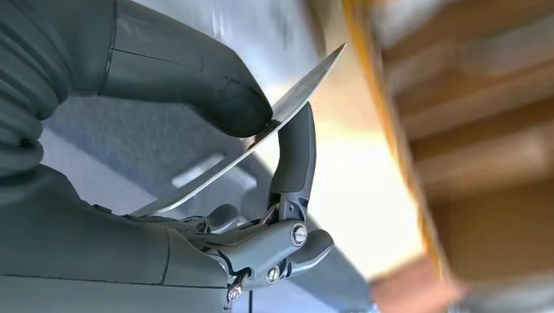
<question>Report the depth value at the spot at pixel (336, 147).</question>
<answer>about 28.6cm</answer>
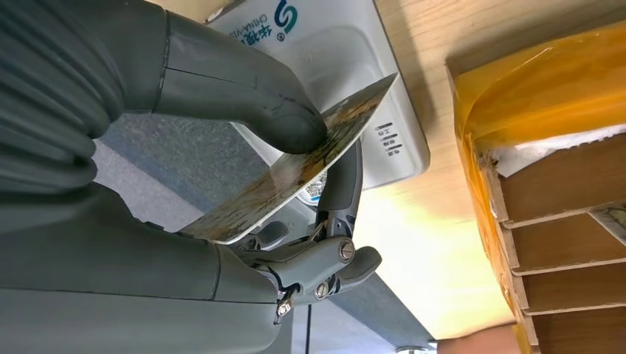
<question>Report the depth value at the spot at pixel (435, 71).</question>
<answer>about 16.4cm</answer>
